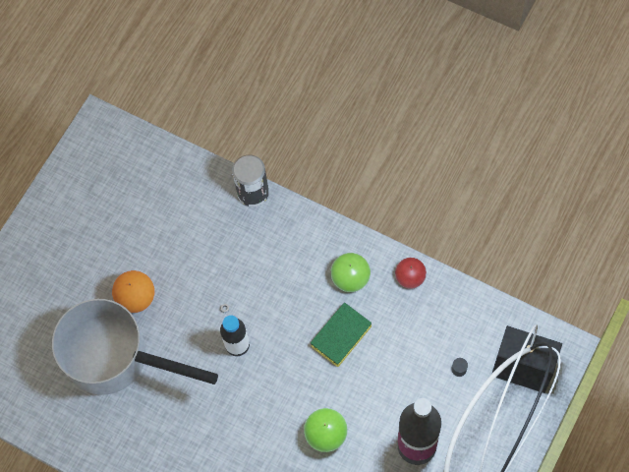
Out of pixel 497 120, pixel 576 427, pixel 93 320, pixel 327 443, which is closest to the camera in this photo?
pixel 327 443

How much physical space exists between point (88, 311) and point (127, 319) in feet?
0.252

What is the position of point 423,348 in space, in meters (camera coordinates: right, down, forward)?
(0.214, 0.222, 2.679)

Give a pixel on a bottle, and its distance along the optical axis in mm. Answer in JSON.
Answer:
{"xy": [419, 432], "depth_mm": 2399}

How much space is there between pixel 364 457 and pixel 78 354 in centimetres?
60.3

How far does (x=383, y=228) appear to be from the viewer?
3557 mm

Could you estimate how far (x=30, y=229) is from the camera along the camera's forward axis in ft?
9.198

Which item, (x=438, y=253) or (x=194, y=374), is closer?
(x=194, y=374)

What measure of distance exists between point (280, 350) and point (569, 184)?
47.87 inches

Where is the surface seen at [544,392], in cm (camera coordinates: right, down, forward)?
(44.8, 30.4, 263.7)

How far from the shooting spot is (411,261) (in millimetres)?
2689

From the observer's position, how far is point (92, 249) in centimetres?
278.2

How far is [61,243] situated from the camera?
2.790 m

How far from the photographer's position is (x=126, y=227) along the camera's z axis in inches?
110.12

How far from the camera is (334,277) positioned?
2.684 metres

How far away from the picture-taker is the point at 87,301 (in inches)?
103.96

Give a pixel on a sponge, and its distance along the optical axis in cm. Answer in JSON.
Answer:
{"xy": [341, 334], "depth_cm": 266.9}

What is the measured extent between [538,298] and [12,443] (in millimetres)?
1447
